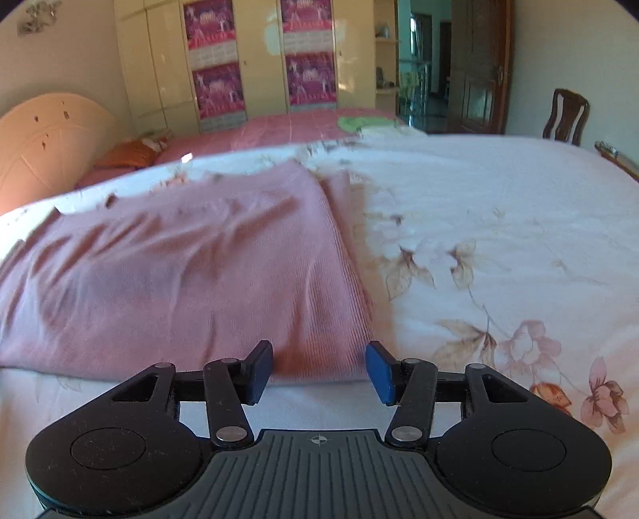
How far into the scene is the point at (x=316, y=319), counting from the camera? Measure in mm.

184 millimetres

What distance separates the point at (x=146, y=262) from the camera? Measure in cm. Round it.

22 centimetres

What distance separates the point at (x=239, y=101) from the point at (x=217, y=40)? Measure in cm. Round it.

57 centimetres

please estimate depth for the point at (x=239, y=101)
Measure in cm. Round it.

203 centimetres

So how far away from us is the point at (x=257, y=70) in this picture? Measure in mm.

1891 millimetres

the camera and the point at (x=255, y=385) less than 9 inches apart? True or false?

true

